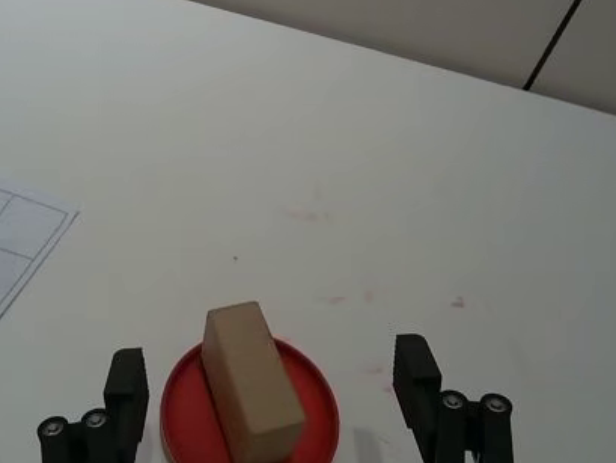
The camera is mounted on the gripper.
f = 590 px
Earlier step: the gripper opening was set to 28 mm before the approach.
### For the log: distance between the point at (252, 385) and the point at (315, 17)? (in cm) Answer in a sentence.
The point at (315, 17) lies at a distance from the point at (252, 385) of about 33.6 cm.

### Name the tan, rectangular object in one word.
Block

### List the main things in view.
Block, red round dish, gripper fingers, lined paper, white table

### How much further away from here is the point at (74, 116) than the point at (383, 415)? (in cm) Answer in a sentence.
Behind the point at (383, 415), at a greater camera distance, sits the point at (74, 116), by 4.4 cm.

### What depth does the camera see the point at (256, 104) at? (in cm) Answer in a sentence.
In camera coordinates, the point at (256, 104) has a depth of 33.3 cm.

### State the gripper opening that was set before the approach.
28 mm

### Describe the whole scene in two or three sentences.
A tan block rests on a round red dish on a white surface, between two black gripper fingers. A sheet of paper with printed lines is partly visible at the left, and there are faint reddish marks on the surface.

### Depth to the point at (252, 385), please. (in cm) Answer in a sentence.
The point at (252, 385) is at a depth of 20.1 cm.

